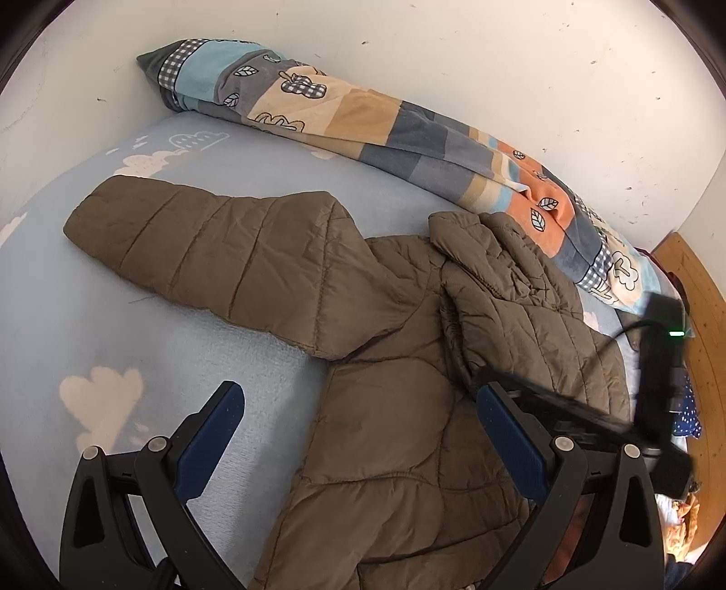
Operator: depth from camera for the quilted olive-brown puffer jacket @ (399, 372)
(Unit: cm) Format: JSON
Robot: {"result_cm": 21}
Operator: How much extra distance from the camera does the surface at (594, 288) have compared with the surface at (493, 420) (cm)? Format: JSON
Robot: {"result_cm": 45}
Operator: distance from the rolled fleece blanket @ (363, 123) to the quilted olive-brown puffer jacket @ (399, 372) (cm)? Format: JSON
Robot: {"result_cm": 47}
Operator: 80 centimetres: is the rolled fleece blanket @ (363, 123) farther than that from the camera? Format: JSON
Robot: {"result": false}
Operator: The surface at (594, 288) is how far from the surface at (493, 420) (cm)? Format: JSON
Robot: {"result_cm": 72}
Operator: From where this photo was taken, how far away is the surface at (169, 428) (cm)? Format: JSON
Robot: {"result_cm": 16}
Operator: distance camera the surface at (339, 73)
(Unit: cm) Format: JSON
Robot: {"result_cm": 72}
